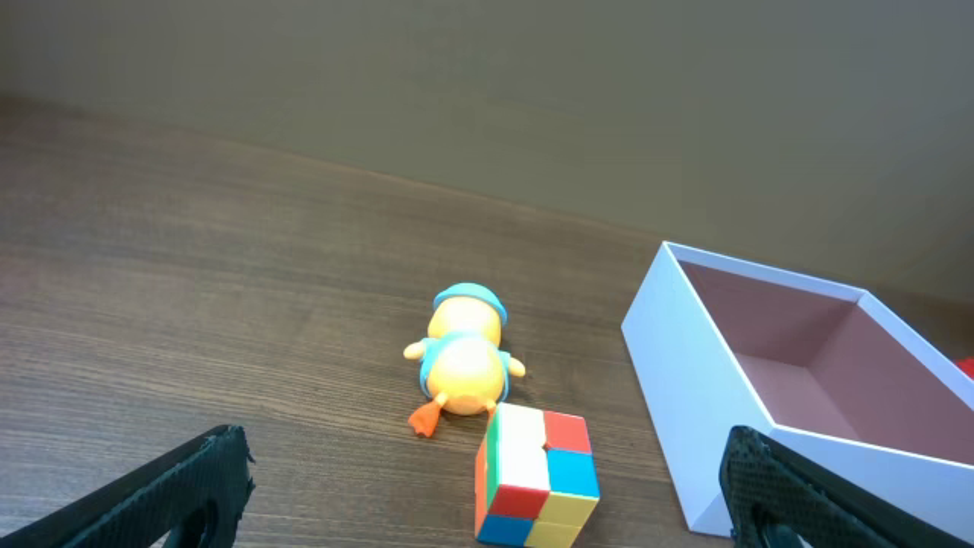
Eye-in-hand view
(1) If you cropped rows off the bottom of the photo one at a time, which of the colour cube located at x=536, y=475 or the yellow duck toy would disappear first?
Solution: The colour cube
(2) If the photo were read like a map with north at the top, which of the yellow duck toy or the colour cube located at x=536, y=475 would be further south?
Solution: The colour cube
